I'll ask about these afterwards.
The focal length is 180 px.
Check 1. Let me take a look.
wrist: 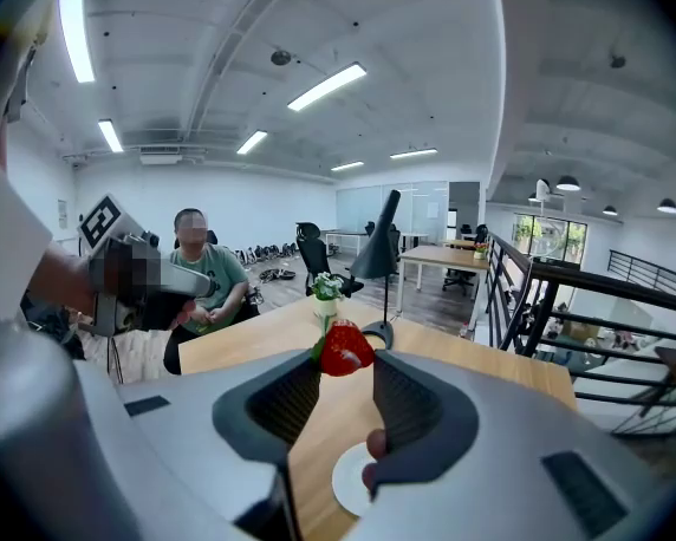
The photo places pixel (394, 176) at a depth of 494 cm.
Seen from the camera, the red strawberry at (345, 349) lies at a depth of 10 cm.
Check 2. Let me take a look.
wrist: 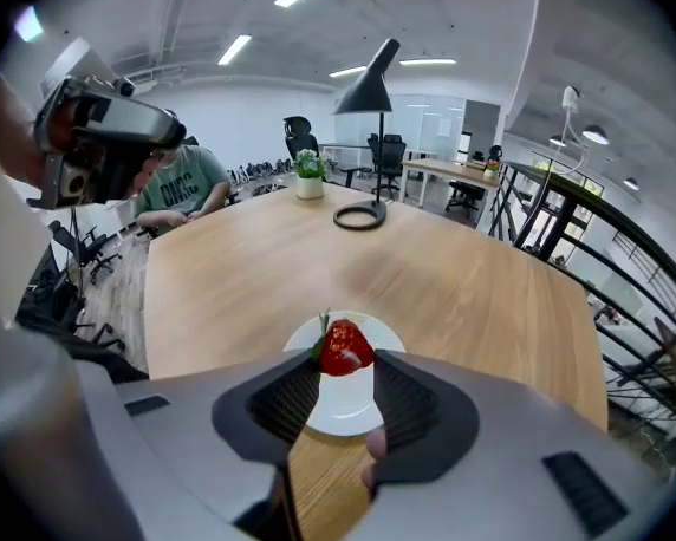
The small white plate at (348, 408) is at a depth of 17 cm.
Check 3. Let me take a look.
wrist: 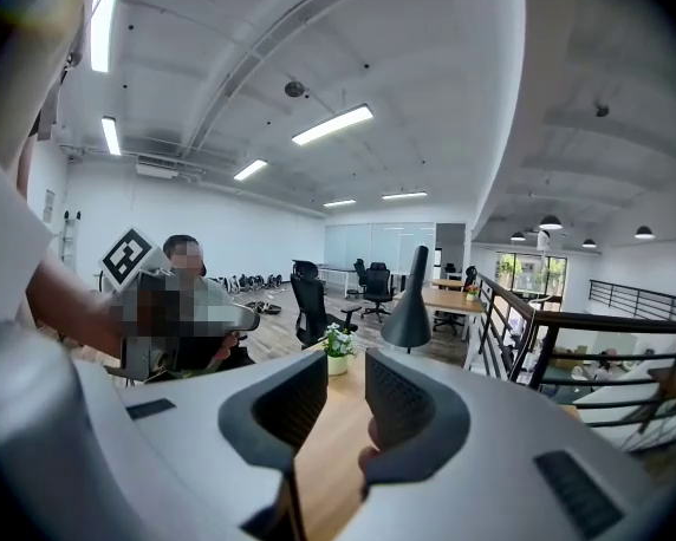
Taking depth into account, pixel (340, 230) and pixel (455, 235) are 377 cm apart.
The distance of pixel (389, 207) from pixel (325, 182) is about 223 cm.
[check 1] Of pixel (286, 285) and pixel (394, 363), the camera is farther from pixel (286, 285).
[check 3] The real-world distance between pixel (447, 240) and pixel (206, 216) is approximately 678 cm.
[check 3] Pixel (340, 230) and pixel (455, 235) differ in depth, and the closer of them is pixel (455, 235).
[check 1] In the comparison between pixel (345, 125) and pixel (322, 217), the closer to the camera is pixel (345, 125).
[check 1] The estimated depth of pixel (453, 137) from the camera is 328 cm.
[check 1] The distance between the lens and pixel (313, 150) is 518 cm.
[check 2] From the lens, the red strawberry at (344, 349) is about 10 cm away.
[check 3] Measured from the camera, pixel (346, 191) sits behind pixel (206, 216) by 202 cm.
